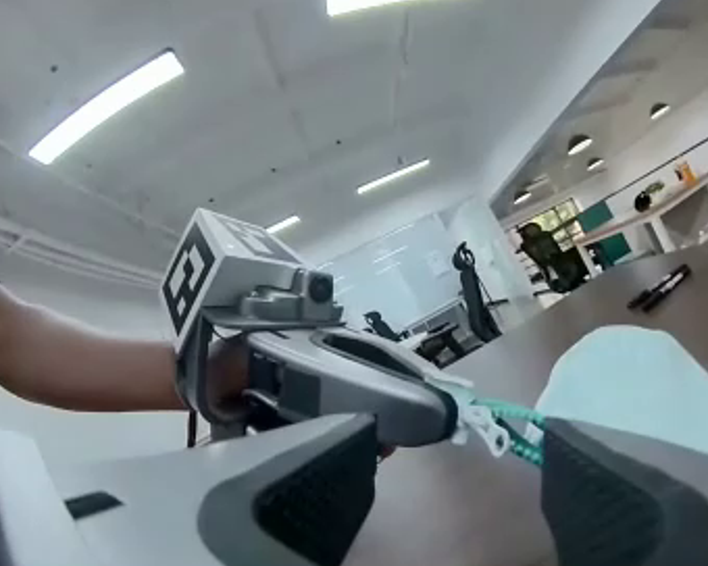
Q1. Check which of pixel (196, 327) and pixel (352, 304) is farther from the camera. Use a full sentence.
A1. Seen from the camera, of pixel (196, 327) and pixel (352, 304) the further one is pixel (352, 304).

Q2. distance pixel (675, 354) and pixel (659, 269)
[centimeters] Use a full sentence.
A2. Going straight from pixel (675, 354) to pixel (659, 269) covers 45 cm.

Q3. Range to pixel (498, 136) in centimeters? Use a full sentence.
A3. From the viewpoint of this photo, pixel (498, 136) is 413 cm away.

